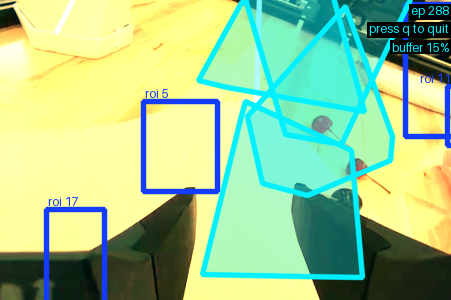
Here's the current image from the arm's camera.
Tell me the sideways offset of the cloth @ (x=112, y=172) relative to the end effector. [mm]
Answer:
93 left
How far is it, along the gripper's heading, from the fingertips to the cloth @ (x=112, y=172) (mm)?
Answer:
101
